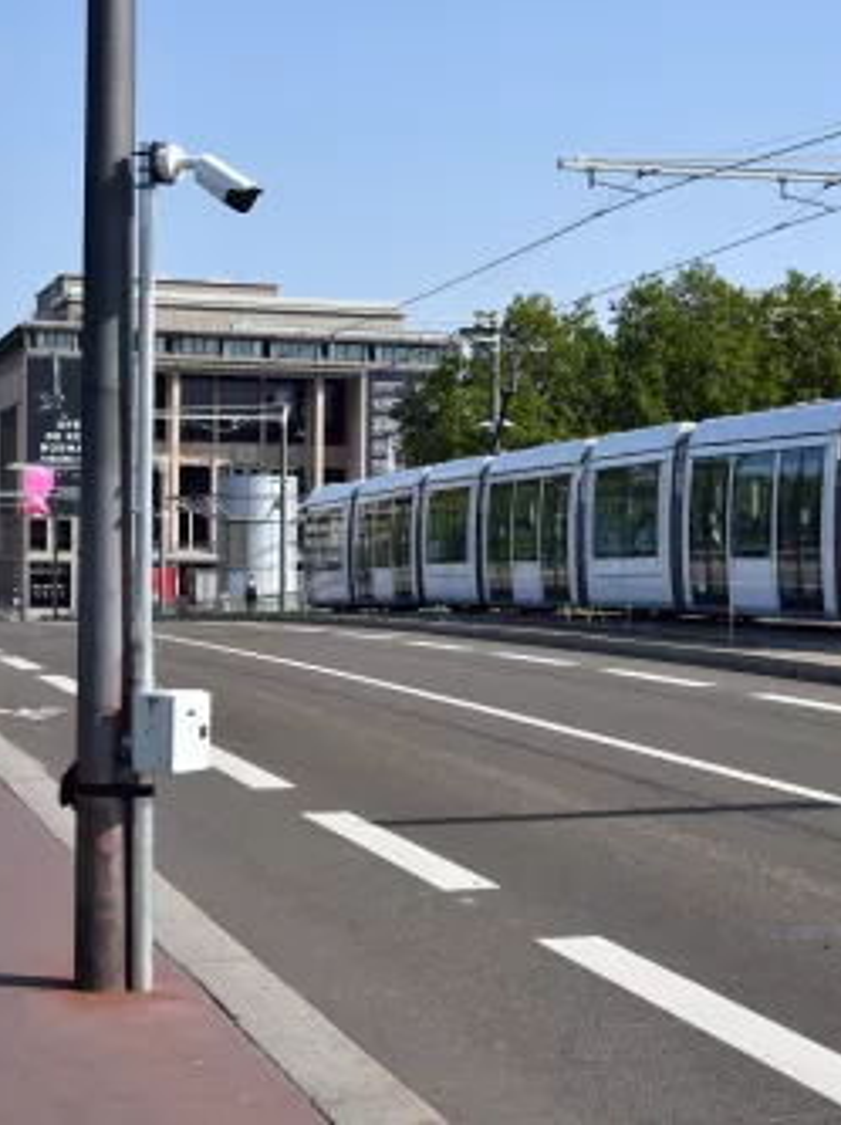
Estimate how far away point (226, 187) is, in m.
7.820
